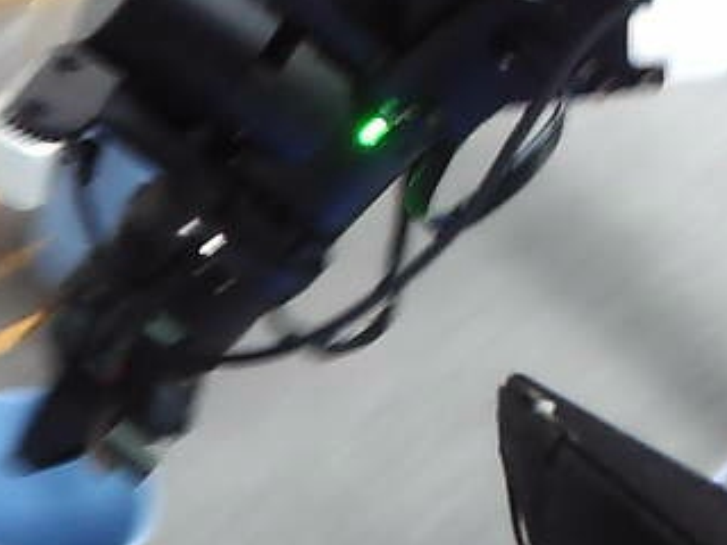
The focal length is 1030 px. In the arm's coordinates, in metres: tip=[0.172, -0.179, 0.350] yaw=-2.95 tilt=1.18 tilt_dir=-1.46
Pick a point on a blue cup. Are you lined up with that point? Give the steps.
Blue cup: at (85, 527)
Spot straight below the gripper: below the picture
Error right in the picture ≈ -0.005 m
Error up in the picture ≈ 0.123 m
Picture right, in the arm's axes = (cos(yaw), sin(yaw)) = (cos(-2.95), sin(-2.95)) = (-0.982, -0.190)
Picture up, in the arm's axes = (-sin(yaw), cos(yaw)) = (0.190, -0.982)
Move = error right * picture right + error up * picture up = -0.005 * (-0.982, -0.190) + 0.123 * (0.190, -0.982) = (0.028, -0.120) m
New position = tip + move = (0.172, -0.179) + (0.028, -0.120) = (0.200, -0.299) m
Length of the move = sqrt(0.028^2 + (-0.120)^2) = 0.123 m
Lined up (within 0.02 m)? 0.123 >= 0.02, so no
